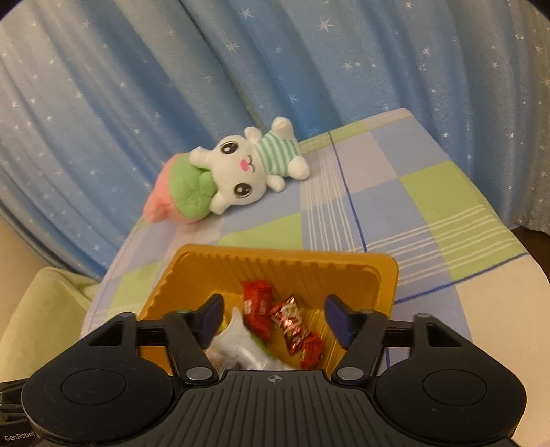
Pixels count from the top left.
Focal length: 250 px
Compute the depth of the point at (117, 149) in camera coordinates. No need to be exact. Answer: 0.64 m
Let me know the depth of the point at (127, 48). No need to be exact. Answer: 0.46 m
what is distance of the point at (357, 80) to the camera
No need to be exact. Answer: 0.46 m
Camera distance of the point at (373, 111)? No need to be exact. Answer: 0.49 m
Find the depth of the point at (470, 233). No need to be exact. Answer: 0.21 m
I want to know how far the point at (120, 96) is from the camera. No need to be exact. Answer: 0.52 m
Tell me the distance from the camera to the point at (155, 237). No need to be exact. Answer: 0.58 m
